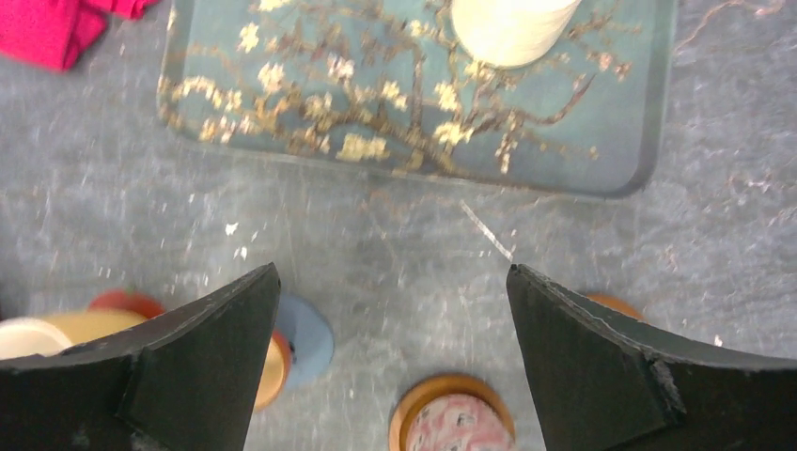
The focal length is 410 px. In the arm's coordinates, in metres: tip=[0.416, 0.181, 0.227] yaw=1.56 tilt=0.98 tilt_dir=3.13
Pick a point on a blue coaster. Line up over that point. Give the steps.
Blue coaster: pixel (303, 326)
Going straight down, the gripper lands at: (392, 267)
Gap right in the image ≈ -0.079 m
Gap up in the image ≈ -0.052 m
Image right, in the arm's axes = (cos(yaw), sin(yaw)) = (cos(1.56), sin(1.56)) = (0.011, 1.000)
Image up, in the arm's axes = (-sin(yaw), cos(yaw)) = (-1.000, 0.011)
Move = gap right × image right + gap up × image up = -0.079 × (0.011, 1.000) + (-0.052) × (-1.000, 0.011) = (0.051, -0.080) m
New position = tip + move = (0.416, 0.181) + (0.051, -0.080) = (0.467, 0.101) m
Distance to move = √(0.051² + (-0.080)²) = 0.095 m
Lined up before moving (within 0.02 m)? 0.095 ≥ 0.02, so no
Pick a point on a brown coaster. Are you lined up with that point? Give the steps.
Brown coaster: pixel (446, 384)
Going straight down, the gripper lands at: (392, 267)
Gap right in the image ≈ 0.047 m
Gap up in the image ≈ -0.099 m
Image right, in the arm's axes = (cos(yaw), sin(yaw)) = (cos(1.56), sin(1.56)) = (0.011, 1.000)
Image up, in the arm's axes = (-sin(yaw), cos(yaw)) = (-1.000, 0.011)
Move = gap right × image right + gap up × image up = 0.047 × (0.011, 1.000) + (-0.099) × (-1.000, 0.011) = (0.100, 0.046) m
New position = tip + move = (0.416, 0.181) + (0.100, 0.046) = (0.516, 0.227) m
Distance to move = √(0.100² + 0.046²) = 0.110 m
Lined up (within 0.02 m)? 0.110 ≥ 0.02, so no
